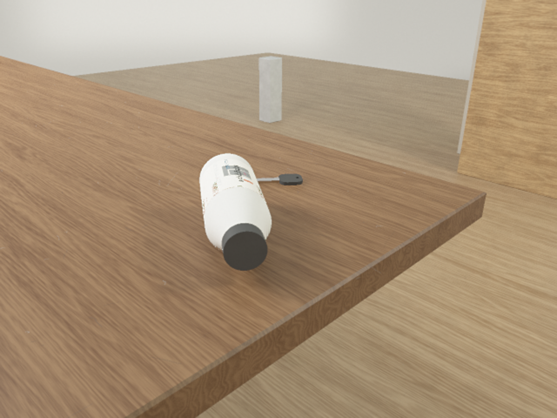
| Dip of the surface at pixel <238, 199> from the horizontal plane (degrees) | 24 degrees |
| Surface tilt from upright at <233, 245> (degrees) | 0 degrees |
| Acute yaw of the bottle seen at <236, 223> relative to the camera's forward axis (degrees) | 11 degrees |
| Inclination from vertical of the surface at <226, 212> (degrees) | 53 degrees |
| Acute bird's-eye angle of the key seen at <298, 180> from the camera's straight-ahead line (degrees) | 83 degrees |
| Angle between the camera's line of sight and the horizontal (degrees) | 25 degrees |
